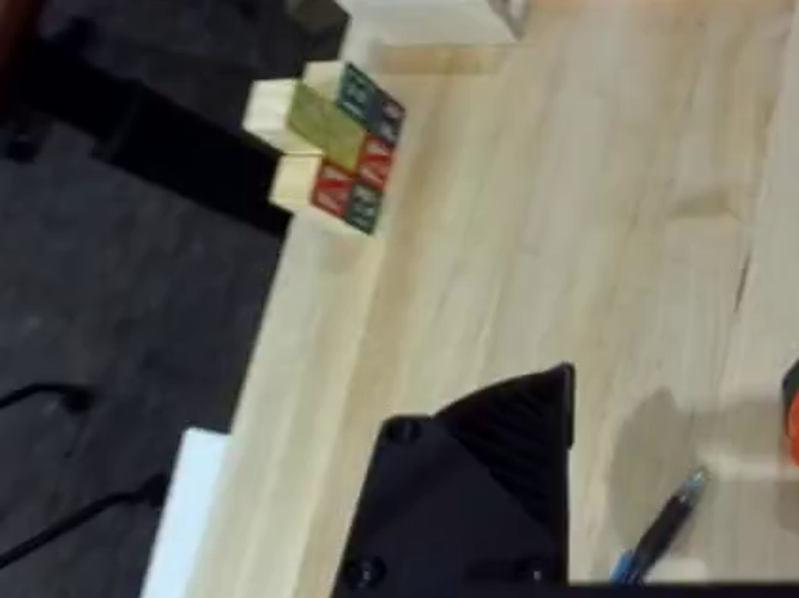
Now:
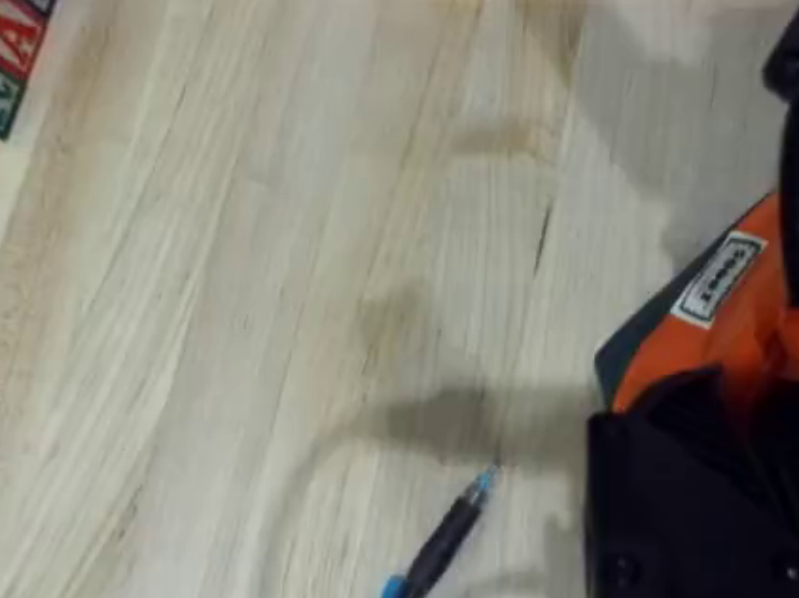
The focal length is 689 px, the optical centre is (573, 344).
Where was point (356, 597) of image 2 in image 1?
[599, 565]
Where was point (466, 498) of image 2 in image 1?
[678, 497]
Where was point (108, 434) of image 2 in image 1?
hidden
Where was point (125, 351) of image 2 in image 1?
[445, 379]
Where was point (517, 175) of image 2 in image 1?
[721, 234]
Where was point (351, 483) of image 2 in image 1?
[594, 480]
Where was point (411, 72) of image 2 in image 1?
[637, 158]
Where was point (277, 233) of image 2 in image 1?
[541, 291]
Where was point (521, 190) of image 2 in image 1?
[724, 247]
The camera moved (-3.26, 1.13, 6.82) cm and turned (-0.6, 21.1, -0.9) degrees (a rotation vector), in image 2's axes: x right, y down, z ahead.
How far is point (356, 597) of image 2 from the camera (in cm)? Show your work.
In image 1: (599, 565)
Lens distortion: small
Without the rotation = (599, 565) rotated by (0.6, -21.1, 0.9) degrees = (333, 568)
Disparity in y = 568 - 597 = -29 px
Pixels from centre = 568 - 344 = 224 px
Depth = (focal length · move down - pixels from centre · move ahead) / disparity = (689 · 1.13 - 224 · 6.82) / (-29) = (778.57 - 1527.68) / (-29) = -749.11 / (-29) = 25.8 cm
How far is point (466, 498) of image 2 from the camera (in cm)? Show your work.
In image 1: (678, 497)
Lens distortion: small
Without the rotation = (678, 497) rotated by (0.6, -21.1, 0.9) degrees = (419, 491)
Disparity in x = 419 - 466 = -47 px
Pixels from centre = 419 - 573 = -154 px
Depth = (focal length · move right - pixels from centre · move ahead) / disparity = (689 · (-3.26) - (-154) · 6.82) / (-47) = (-2246.14 - (-1050.28)) / (-47) = -1195.86 / (-47) = 25.4 cm
